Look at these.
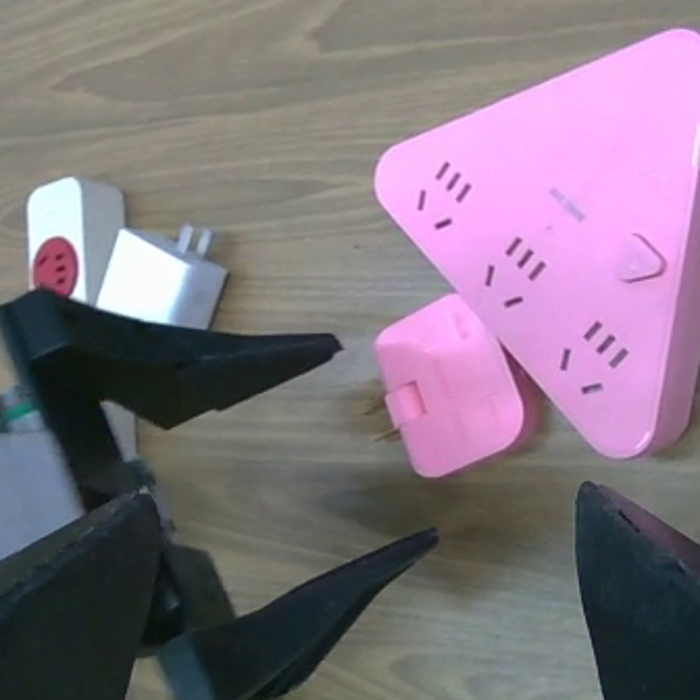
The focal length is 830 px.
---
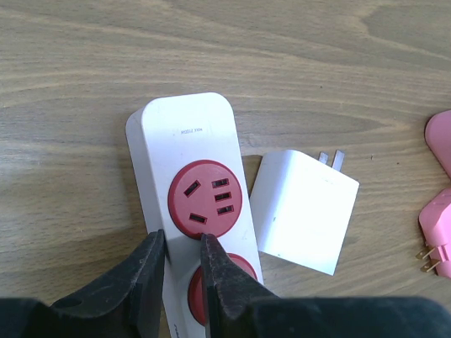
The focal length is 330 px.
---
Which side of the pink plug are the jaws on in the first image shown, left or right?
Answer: left
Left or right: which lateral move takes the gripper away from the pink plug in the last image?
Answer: left
